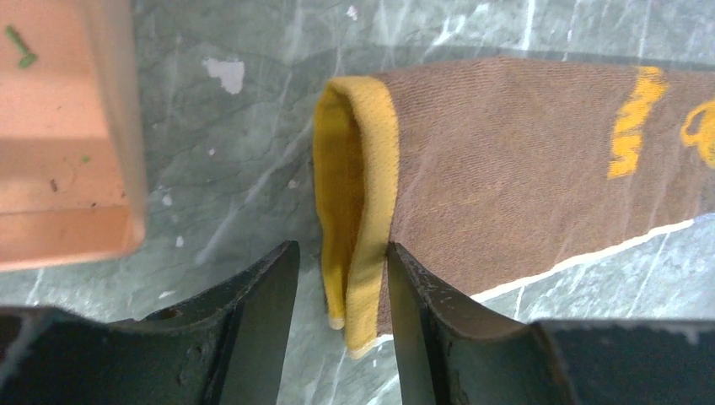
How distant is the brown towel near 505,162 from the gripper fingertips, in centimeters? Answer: I'd put it at 10.1 centimeters.
